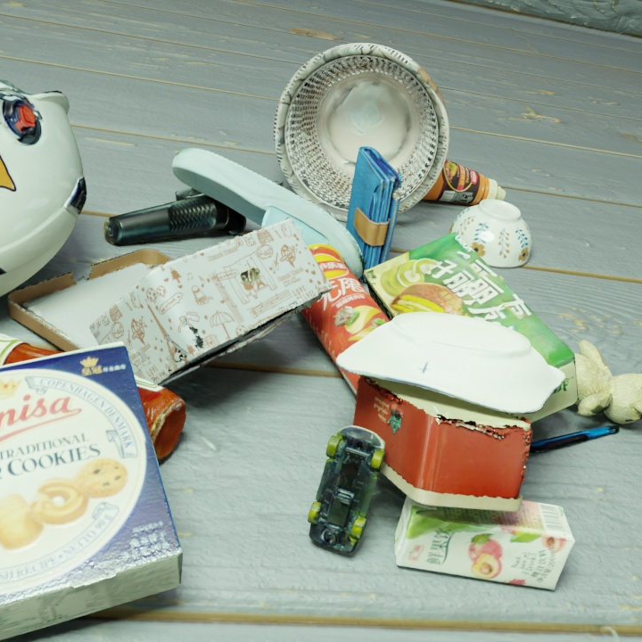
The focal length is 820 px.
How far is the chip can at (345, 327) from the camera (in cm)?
80.3
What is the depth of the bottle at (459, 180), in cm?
121.1
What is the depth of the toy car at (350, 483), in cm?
60.0
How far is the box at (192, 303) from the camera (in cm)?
75.3
